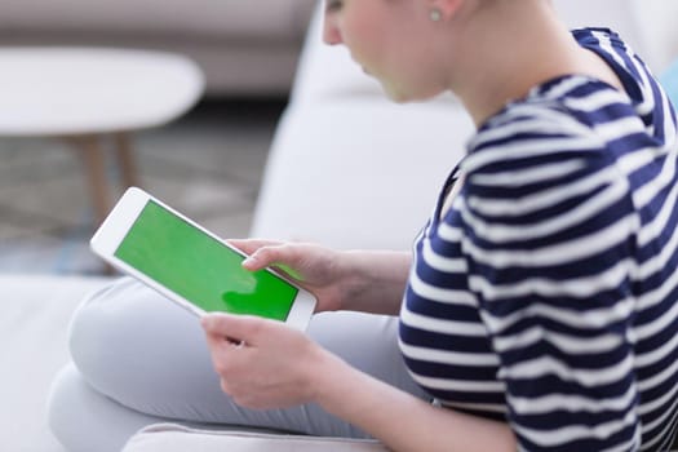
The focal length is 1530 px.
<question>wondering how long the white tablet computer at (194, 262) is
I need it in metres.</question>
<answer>~0.190 metres</answer>
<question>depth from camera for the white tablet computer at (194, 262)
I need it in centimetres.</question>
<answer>~127.9 centimetres</answer>
